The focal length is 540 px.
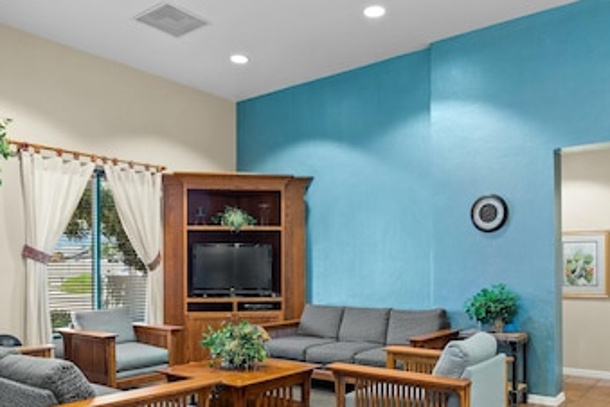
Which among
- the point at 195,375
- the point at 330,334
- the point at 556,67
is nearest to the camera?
the point at 195,375

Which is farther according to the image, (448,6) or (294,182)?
(294,182)

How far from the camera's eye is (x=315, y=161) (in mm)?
6768

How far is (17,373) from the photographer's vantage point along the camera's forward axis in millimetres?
2709

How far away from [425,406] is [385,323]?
2562 mm

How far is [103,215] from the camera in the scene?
19.4ft

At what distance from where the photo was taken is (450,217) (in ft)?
17.6

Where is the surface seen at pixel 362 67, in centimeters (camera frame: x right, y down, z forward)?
(67, -152, 646)

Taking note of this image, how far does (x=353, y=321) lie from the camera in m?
5.80

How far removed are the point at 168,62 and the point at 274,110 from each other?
153 centimetres

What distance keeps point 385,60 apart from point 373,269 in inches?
91.3

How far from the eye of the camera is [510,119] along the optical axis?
512cm

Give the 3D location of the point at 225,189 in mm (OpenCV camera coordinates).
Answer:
(-933, -133, 6567)

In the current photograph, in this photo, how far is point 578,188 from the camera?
6.31 meters

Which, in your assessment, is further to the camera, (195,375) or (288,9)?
(288,9)

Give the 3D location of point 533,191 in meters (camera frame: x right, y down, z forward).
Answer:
(2.07, -0.09, 4.92)

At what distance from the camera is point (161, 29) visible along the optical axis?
541cm

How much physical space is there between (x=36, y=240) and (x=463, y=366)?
4.10 metres

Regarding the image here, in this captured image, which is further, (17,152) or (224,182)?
(224,182)

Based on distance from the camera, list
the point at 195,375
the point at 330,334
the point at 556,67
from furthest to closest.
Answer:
the point at 330,334
the point at 556,67
the point at 195,375

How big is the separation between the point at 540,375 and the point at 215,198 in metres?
4.25

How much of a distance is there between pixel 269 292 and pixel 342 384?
315cm

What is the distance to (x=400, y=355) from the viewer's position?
4156mm
